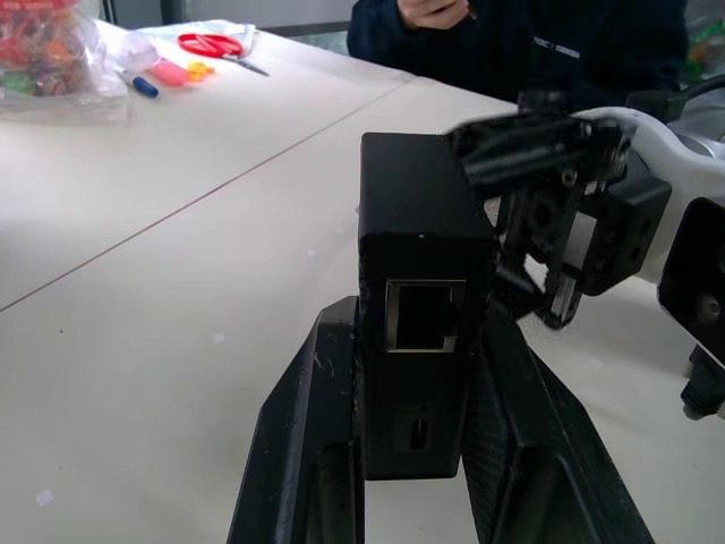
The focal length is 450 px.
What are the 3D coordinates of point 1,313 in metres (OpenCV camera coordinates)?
(-0.192, 0.020, 0.234)

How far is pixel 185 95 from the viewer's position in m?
0.50

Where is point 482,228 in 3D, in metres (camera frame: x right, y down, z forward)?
(0.018, -0.007, 0.068)

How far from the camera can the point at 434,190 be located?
0.256 ft

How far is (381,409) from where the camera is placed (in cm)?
7.9

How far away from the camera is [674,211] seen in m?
0.14

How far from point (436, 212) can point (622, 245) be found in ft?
0.32

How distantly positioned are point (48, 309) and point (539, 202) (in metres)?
0.25

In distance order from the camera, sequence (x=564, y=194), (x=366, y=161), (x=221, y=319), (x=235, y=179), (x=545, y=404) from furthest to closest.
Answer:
(x=235, y=179) > (x=221, y=319) > (x=564, y=194) > (x=366, y=161) > (x=545, y=404)

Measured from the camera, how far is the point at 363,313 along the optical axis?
0.235 ft

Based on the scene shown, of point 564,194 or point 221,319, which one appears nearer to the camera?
point 564,194

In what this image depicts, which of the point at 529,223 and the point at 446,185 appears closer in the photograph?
the point at 446,185

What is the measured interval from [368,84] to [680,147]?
1.920ft

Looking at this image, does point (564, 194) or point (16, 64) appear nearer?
point (564, 194)

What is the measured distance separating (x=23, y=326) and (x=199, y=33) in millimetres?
593

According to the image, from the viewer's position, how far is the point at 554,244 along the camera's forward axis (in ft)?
0.49

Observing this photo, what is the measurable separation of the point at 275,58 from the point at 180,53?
138mm

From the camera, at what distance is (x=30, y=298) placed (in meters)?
0.24

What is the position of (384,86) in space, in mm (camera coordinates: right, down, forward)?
(31, -282, 665)

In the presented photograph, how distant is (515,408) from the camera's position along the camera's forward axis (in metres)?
0.06

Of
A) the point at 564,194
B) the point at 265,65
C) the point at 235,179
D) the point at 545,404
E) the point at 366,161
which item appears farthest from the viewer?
the point at 265,65

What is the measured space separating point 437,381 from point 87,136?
0.43 meters

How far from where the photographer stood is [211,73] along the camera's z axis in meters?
0.57
